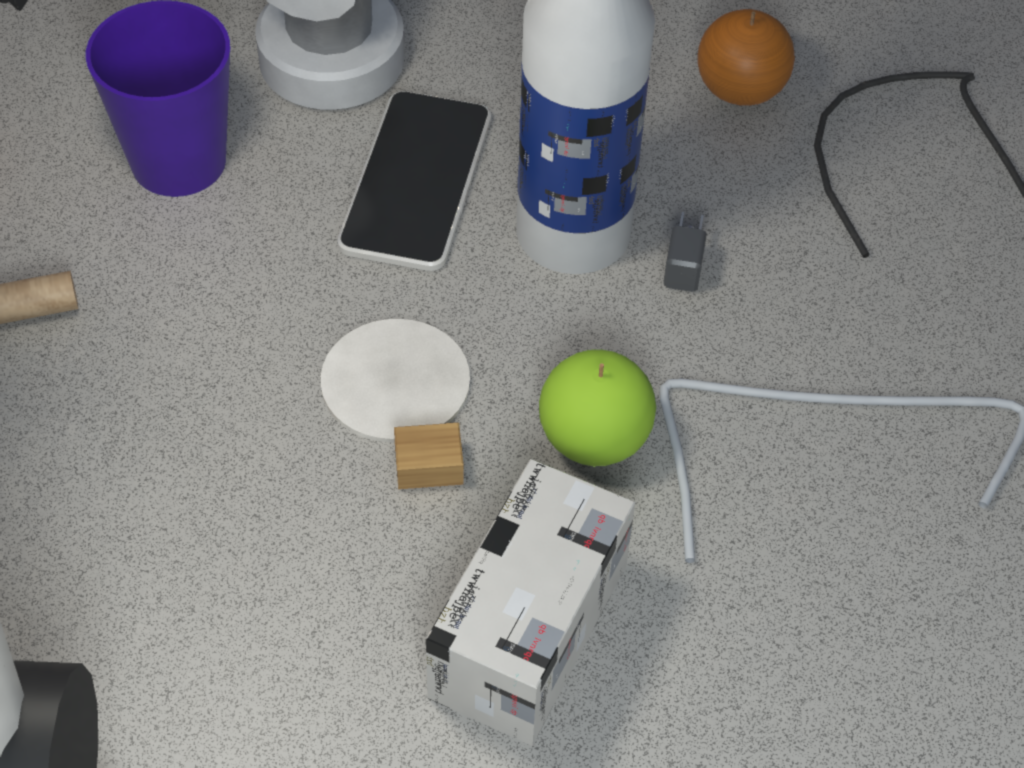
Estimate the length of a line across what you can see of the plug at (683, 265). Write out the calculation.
Real size ≈ 4.1 cm
Opposite edges: (679, 289), (690, 225)
Size in the image = sqrt((690 - 679)^2 + (289 - 225)^2) = 65 px
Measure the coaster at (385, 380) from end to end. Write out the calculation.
Real size ≈ 9.1 cm
Opposite edges: (325, 402), (462, 353)
Size in the image = sqrt((462 - 325)^2 + (402 - 353)^2) = 145 px
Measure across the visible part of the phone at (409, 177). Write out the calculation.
Real size ≈ 7.3 cm
Opposite edges: (365, 164), (466, 196)
Size in the image = sqrt((466 - 365)^2 + (196 - 164)^2) = 106 px
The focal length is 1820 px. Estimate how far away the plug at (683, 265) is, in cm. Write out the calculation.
Distance from the camera = focal length * real size / size in the image = 1820 * 4.1 / 65 = 114.8 cm
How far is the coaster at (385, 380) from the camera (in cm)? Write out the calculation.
Distance from the camera = focal length * real size / size in the image = 1820 * 9.1 / 145 = 114.2 cm
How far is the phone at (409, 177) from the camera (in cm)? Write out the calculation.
Distance from the camera = focal length * real size / size in the image = 1820 * 7.3 / 106 = 125.3 cm
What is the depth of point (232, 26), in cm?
130.6
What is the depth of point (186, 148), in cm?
116.6
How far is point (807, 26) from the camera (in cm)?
131.9
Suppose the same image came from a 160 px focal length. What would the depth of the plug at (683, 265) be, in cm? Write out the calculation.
Distance from the camera = focal length * real size / size in the image = 160 * 4.1 / 65 = 10.1 cm
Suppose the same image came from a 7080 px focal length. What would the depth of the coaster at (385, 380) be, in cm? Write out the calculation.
Distance from the camera = focal length * real size / size in the image = 7080 * 9.1 / 145 = 444.3 cm
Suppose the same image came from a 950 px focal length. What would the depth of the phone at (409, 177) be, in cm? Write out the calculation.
Distance from the camera = focal length * real size / size in the image = 950 * 7.3 / 106 = 65.4 cm
